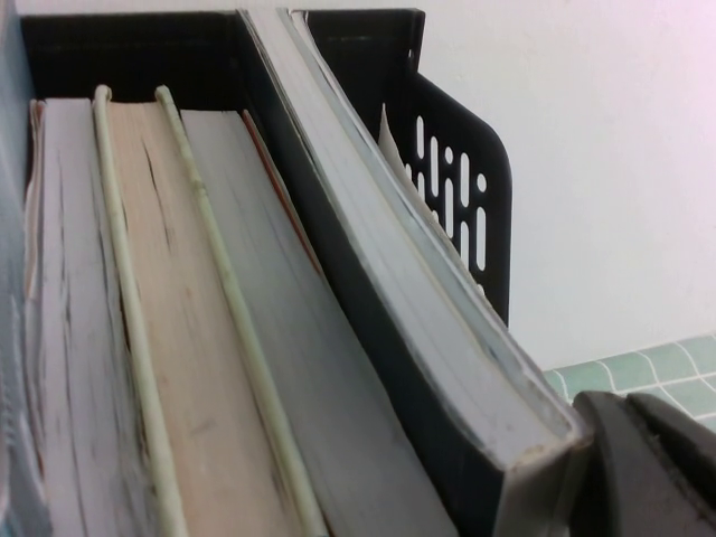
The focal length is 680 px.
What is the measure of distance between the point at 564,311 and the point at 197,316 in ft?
1.672

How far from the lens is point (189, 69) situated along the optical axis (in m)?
0.323

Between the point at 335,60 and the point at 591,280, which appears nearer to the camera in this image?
the point at 335,60

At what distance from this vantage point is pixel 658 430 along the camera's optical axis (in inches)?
3.90

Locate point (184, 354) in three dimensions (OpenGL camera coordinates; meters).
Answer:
(-0.039, -0.017, -0.151)

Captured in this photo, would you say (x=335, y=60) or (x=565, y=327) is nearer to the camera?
(x=335, y=60)

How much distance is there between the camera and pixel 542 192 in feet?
1.715

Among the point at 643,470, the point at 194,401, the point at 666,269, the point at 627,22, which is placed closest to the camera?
the point at 643,470

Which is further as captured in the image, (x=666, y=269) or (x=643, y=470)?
(x=666, y=269)

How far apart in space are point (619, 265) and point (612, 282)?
18mm

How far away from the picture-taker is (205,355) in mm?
152

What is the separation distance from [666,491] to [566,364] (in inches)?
24.10

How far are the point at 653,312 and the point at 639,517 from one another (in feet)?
2.158

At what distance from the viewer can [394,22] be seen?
1.168ft

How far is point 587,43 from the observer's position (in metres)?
0.458

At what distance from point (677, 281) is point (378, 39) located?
1.469ft

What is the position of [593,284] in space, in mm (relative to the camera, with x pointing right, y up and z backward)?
(209, -8, -615)

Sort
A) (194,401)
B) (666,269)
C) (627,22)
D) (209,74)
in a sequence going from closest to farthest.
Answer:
(194,401) < (209,74) < (627,22) < (666,269)

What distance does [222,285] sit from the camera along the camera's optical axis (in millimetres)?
174

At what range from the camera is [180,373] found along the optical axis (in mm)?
146

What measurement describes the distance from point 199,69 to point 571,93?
27.2 cm

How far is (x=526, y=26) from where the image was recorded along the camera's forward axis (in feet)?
1.406

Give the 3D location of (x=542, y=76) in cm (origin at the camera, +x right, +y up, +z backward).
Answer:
(12.1, 13.3, -45.8)
